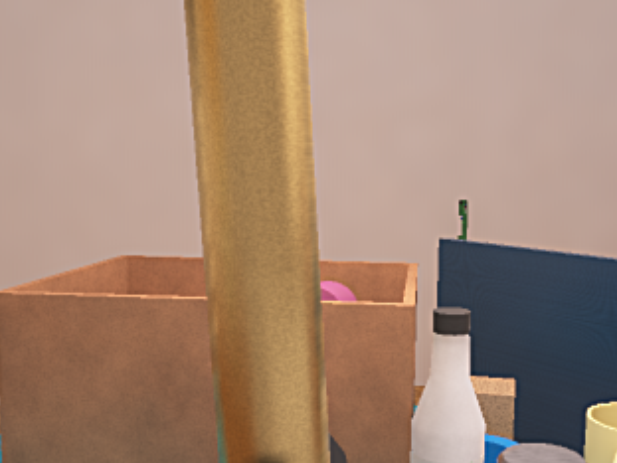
The spot at pixel (305, 353) sits 41.9 cm from the camera.
In this image, the depth of the spot at pixel (483, 279) is roughly 130.2 cm.
As the crow flies, the spot at pixel (303, 111) to the spot at pixel (388, 438) is 37.2 cm.
The spot at pixel (527, 434) and the spot at pixel (303, 111) differ in depth, and the closer of them is the spot at pixel (303, 111).
